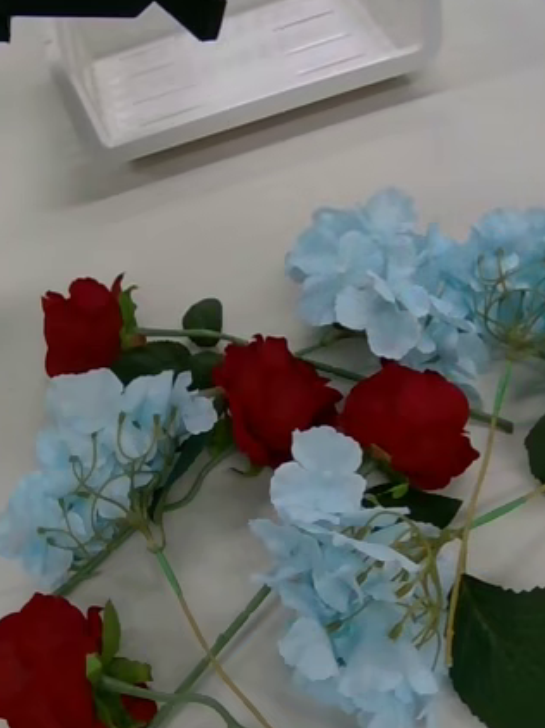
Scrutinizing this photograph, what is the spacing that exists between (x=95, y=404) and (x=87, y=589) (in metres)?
0.125

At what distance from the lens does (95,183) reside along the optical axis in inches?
27.57

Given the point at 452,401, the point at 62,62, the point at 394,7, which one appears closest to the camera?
the point at 452,401

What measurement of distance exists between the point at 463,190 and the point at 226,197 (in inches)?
8.37

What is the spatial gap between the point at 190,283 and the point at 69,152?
270mm

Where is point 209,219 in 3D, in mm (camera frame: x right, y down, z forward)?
(-58, -132, 635)

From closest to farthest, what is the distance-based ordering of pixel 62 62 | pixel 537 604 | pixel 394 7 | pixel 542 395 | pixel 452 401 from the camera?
pixel 537 604
pixel 452 401
pixel 542 395
pixel 62 62
pixel 394 7

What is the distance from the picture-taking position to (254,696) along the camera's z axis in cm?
36.8

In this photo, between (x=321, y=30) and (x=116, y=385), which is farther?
(x=321, y=30)

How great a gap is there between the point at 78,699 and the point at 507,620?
0.215 metres

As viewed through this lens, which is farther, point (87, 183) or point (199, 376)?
point (87, 183)

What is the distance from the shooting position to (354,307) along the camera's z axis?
42.1 cm

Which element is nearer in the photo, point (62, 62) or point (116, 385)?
point (116, 385)

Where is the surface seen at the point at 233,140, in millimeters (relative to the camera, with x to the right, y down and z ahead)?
(-40, -226, 706)

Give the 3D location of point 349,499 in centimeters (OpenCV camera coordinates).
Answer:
(3.6, 6.4, 31.6)

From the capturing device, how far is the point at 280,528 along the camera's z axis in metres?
0.329

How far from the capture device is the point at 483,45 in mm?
733

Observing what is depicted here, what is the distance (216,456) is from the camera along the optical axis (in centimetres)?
46.6

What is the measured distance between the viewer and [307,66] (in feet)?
2.453

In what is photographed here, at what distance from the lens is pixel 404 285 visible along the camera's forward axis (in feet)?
1.399

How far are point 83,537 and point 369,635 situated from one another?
0.195 metres

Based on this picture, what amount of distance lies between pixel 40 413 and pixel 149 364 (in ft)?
0.384

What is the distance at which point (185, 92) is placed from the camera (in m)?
0.756
